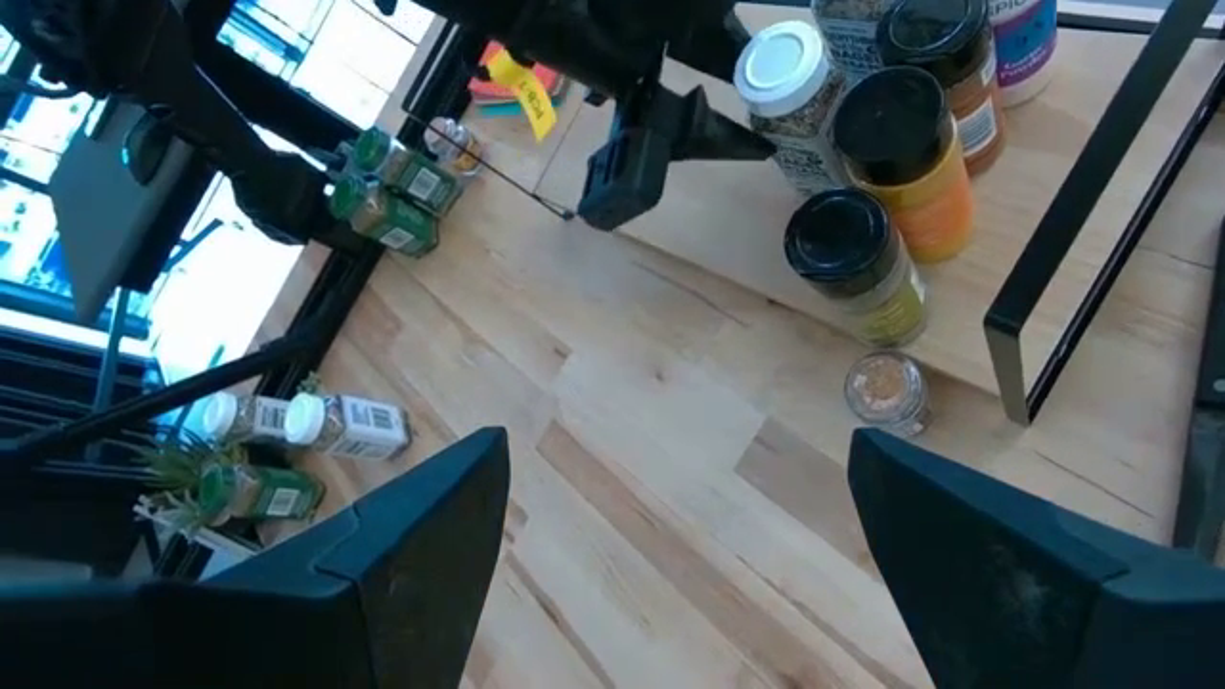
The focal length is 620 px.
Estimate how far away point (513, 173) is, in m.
0.641
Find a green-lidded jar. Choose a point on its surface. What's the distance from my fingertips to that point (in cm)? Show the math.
Where the fingertips would meet: pixel (683, 451), depth ≈ 10.9 cm
Green-lidded jar: pixel (249, 490), depth ≈ 61.2 cm
Ahead = object depth - fingertip depth = 61.2 - 10.9 = 50.3 cm
Right of the fingertips ≈ -38.4 cm
Down from the fingertips ≈ 12.6 cm
Total distance = sqrt(ahead^2 + right^2 + down^2) = sqrt(50.3^2 + (-38.4)^2 + 12.6^2) = 64.5 cm
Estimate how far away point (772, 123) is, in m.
0.302
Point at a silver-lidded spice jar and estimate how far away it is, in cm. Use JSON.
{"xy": [789, 79], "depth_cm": 28.7}
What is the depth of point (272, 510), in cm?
63.3
